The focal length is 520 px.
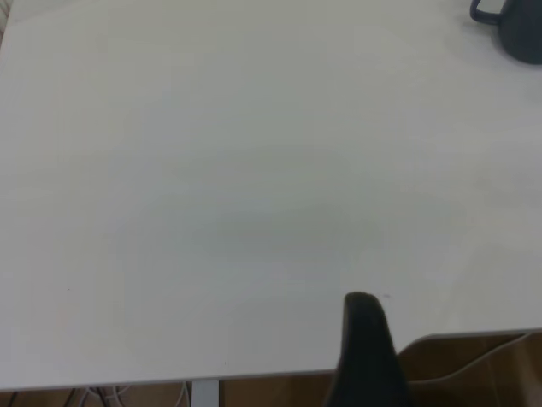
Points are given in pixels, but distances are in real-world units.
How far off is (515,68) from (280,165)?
0.278 metres

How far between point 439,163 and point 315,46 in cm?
19.6

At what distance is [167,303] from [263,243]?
0.105 meters

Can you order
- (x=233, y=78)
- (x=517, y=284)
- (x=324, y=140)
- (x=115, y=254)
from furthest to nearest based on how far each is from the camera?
(x=233, y=78) > (x=324, y=140) > (x=115, y=254) > (x=517, y=284)

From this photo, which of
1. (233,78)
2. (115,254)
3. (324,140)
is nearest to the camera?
(115,254)

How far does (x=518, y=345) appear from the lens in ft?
4.028

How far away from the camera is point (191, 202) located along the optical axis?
1.735 ft

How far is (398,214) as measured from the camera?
20.05 inches

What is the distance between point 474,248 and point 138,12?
0.465 meters

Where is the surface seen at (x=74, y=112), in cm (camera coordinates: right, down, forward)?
(-21.5, -10.0, 58.3)

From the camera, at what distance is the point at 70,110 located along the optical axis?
0.584 metres

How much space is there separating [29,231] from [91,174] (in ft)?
0.266

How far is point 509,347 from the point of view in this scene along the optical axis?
122.7 cm

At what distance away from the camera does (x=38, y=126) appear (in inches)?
22.78

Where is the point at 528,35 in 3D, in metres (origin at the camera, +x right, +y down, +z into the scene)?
(0.264, -0.172, 0.540)

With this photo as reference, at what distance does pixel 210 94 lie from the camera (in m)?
0.582

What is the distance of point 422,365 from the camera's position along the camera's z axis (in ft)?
4.005

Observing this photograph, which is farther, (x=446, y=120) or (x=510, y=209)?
(x=446, y=120)

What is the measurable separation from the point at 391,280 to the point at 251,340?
0.139 meters

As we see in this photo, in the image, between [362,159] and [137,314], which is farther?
[362,159]

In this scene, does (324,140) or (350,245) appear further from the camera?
(324,140)

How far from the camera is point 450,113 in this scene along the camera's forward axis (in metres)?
0.553

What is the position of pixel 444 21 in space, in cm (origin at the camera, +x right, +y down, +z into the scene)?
(19.7, -20.8, 60.3)
